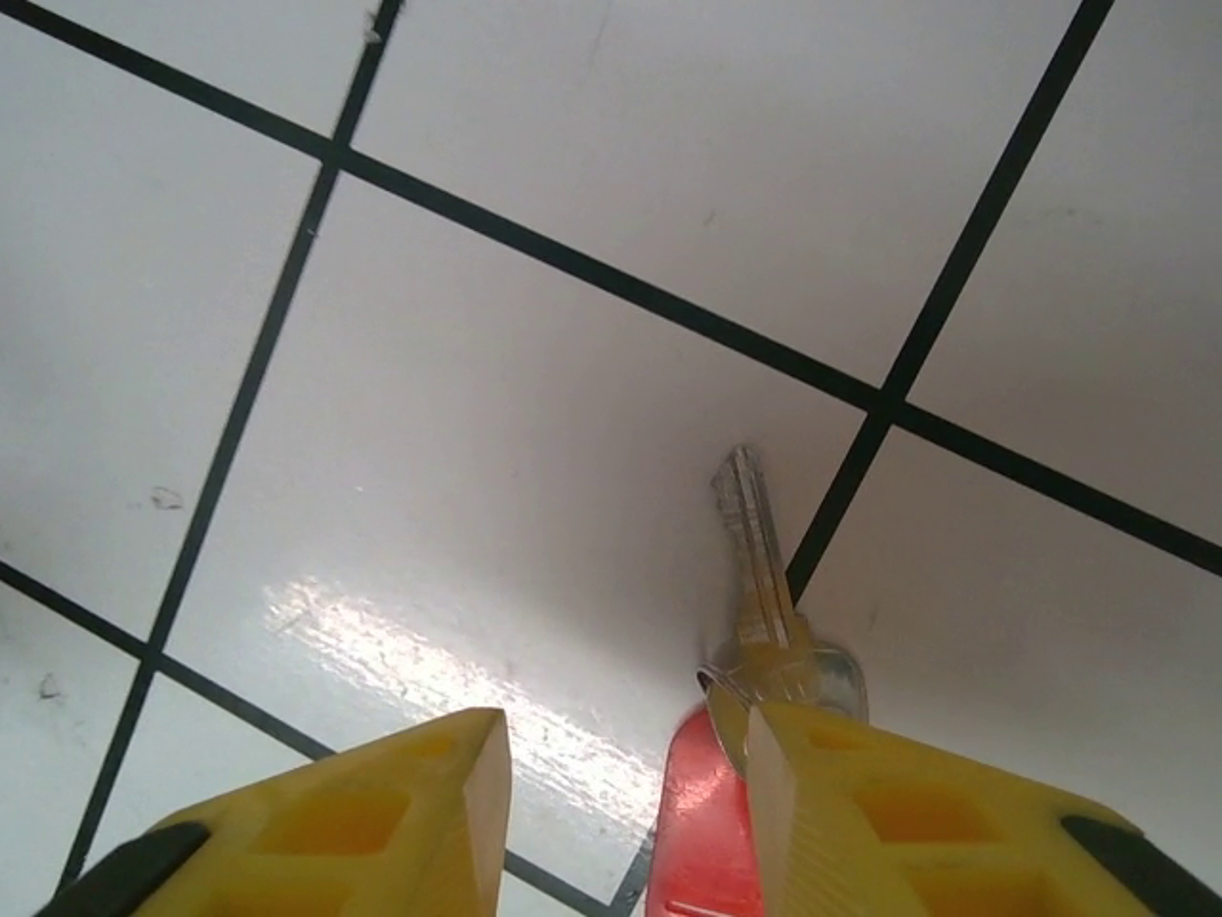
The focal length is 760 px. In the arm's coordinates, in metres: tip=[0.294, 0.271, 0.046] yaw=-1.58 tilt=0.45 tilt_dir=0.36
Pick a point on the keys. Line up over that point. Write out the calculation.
Keys: pixel (764, 583)
Spot straight below the gripper: (660, 662)
Gap right in the picture ~ 0.017 m
Gap up in the picture ~ 0.014 m
Picture right, in the arm's axes = (cos(yaw), sin(yaw)) = (cos(-1.58), sin(-1.58)) = (-0.009, -1.000)
Picture up, in the arm's axes = (-sin(yaw), cos(yaw)) = (1.000, -0.009)
Move = gap right * picture right + gap up * picture up = 0.017 * (-0.009, -1.000) + 0.014 * (1.000, -0.009) = (0.014, -0.017) m
Goal = tip + move = (0.294, 0.271) + (0.014, -0.017) = (0.308, 0.254) m
Distance to move = sqrt(0.014**2 + (-0.017)**2) = 0.022 m
Lined up before moving (within 0.02 m)? 0.022 >= 0.02, so no
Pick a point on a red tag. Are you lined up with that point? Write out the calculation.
Red tag: pixel (697, 812)
Spot straight below the gripper: (660, 662)
Gap right in the picture ~ 0.006 m
Gap up in the picture ~ -0.025 m
Picture right, in the arm's axes = (cos(yaw), sin(yaw)) = (cos(-1.58), sin(-1.58)) = (-0.009, -1.000)
Picture up, in the arm's axes = (-sin(yaw), cos(yaw)) = (1.000, -0.009)
Move = gap right * picture right + gap up * picture up = 0.006 * (-0.009, -1.000) + (-0.025) * (1.000, -0.009) = (-0.025, -0.006) m
Goal = tip + move = (0.294, 0.271) + (-0.025, -0.006) = (0.269, 0.265) m
Distance to move = sqrt((-0.025)**2 + (-0.006)**2) = 0.026 m
Lined up (within 0.02 m)? 0.026 >= 0.02, so no
